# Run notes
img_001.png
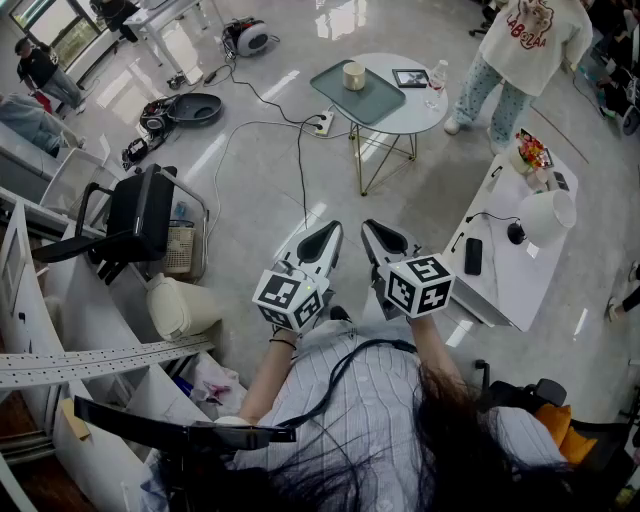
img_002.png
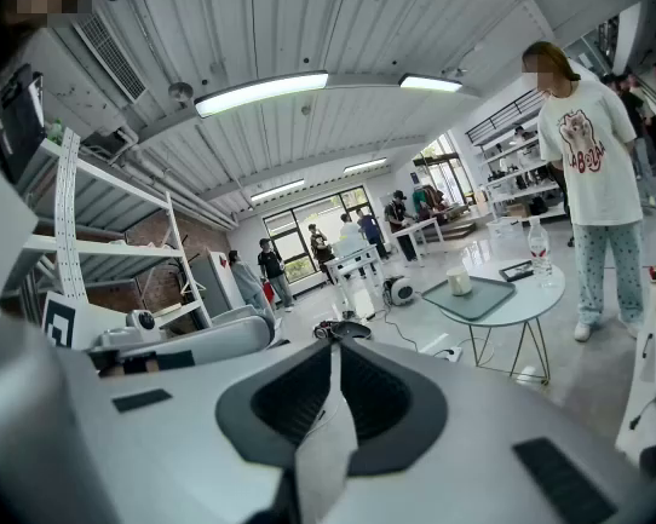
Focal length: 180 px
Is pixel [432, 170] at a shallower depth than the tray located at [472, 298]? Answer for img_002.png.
No
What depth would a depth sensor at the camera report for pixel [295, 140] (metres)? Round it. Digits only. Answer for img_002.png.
2.6
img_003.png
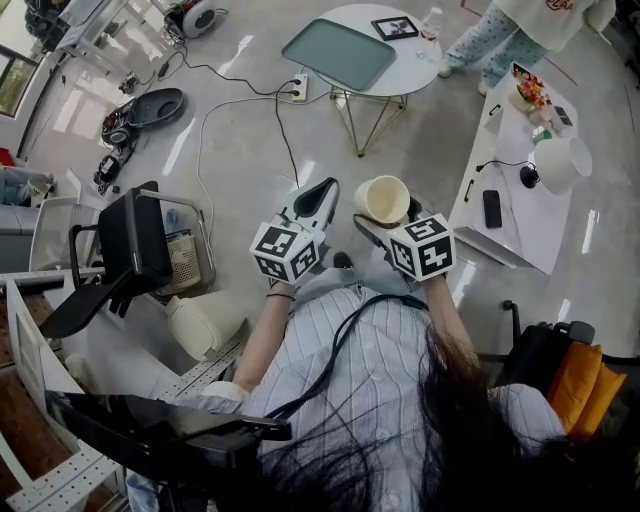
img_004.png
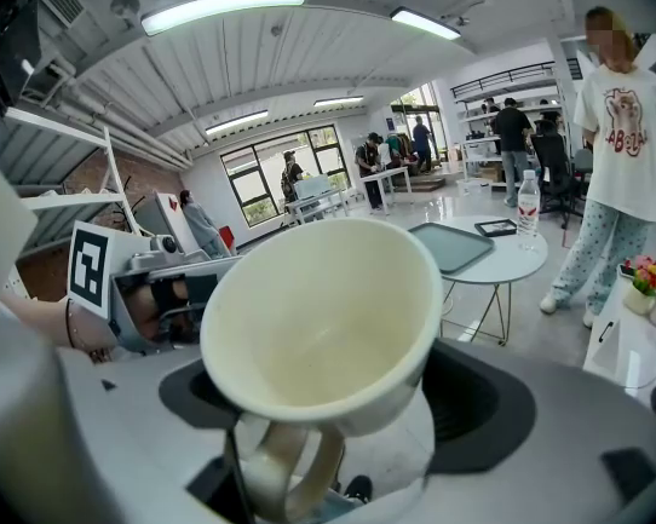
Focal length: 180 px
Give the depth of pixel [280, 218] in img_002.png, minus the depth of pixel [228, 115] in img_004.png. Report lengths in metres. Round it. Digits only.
2.0
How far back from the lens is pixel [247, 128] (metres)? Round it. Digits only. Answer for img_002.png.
1.9
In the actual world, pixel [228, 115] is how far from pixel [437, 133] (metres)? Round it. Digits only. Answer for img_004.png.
6.2
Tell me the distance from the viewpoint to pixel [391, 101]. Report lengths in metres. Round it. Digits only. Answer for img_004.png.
3.7
